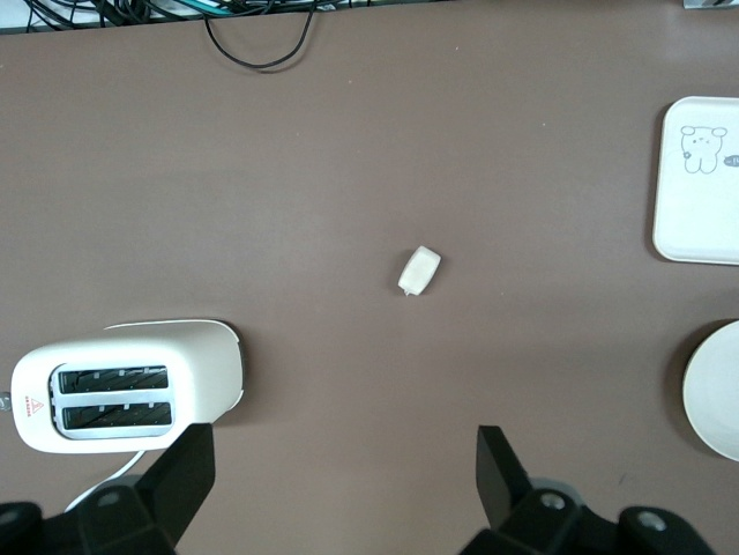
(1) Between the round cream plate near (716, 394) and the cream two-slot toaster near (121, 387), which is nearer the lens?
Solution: The cream two-slot toaster
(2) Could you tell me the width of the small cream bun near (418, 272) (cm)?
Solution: 3.9 cm
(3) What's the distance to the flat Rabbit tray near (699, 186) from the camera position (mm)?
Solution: 610 mm
